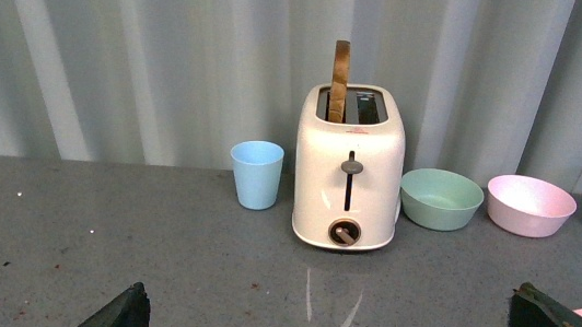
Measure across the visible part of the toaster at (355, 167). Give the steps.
Real size ≈ 12.6 cm
Opposite edges: (296, 162), (401, 172)
Size in pixels = √((401 - 296)² + (172 - 162)²) = 105 px
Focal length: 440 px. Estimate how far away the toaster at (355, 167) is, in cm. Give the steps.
Distance = focal length · real size / size in pixels = 440 · 12.6 / 105 = 52.8 cm
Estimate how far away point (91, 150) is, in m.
0.784
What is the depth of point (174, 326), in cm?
45.9
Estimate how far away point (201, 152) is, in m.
0.782
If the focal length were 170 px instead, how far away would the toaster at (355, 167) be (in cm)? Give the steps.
Distance = focal length · real size / size in pixels = 170 · 12.6 / 105 = 20.4 cm
